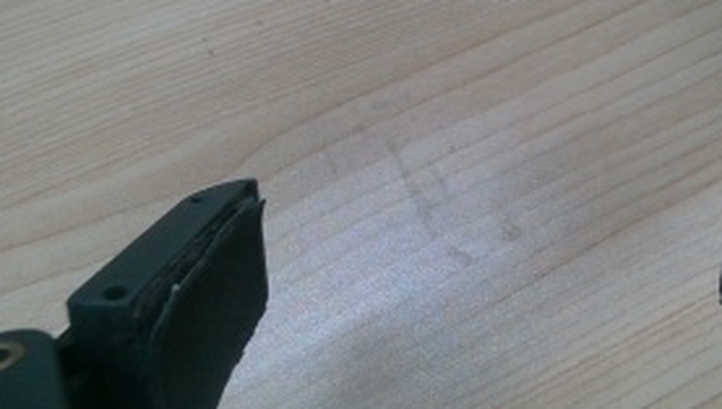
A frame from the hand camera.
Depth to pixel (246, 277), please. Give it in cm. 9.4 centimeters
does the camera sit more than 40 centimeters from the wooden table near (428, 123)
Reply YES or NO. NO
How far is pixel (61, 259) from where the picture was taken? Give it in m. 0.174 meters
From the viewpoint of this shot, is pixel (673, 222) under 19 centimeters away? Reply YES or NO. YES
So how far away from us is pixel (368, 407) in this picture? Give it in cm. 15.0 centimeters
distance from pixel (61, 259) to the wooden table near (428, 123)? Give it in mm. 114 millimeters
